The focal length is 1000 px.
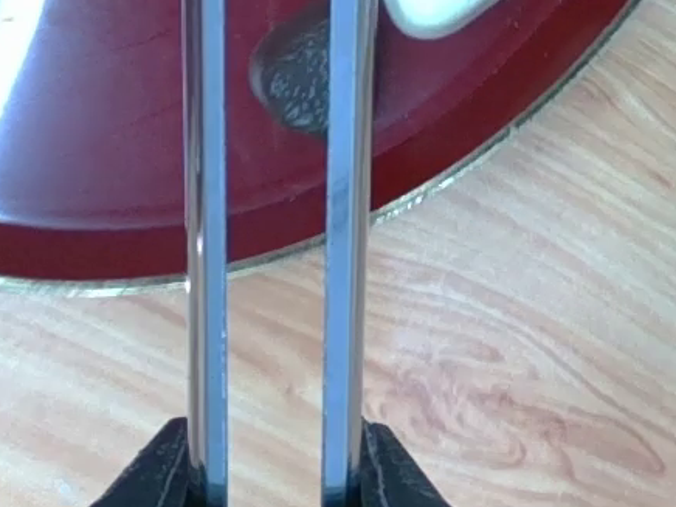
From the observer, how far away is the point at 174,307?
0.26m

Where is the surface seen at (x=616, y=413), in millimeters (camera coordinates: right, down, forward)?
(73, 42, 265)

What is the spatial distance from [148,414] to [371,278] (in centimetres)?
7.0

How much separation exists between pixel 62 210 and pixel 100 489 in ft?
0.25

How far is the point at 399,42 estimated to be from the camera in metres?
0.24

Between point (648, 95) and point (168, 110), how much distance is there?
4.59 inches

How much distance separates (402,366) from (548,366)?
0.04 m

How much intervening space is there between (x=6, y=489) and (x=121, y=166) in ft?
0.31

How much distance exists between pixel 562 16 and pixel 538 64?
1.5cm

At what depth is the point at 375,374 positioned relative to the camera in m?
0.26

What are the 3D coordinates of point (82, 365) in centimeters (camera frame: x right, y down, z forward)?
(-6.8, 3.0, 25.9)

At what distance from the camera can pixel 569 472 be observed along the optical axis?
0.27 meters

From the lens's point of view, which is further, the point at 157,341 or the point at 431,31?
the point at 157,341

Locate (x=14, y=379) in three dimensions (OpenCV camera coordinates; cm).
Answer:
(-8.6, 3.4, 26.0)

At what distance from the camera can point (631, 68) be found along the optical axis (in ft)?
0.82

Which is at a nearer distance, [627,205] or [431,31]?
[431,31]

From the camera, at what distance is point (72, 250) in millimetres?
239

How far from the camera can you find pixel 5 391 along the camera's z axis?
0.26 metres

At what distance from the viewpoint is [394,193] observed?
22.9 centimetres

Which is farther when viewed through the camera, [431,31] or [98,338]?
[98,338]

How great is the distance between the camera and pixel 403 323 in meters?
0.26
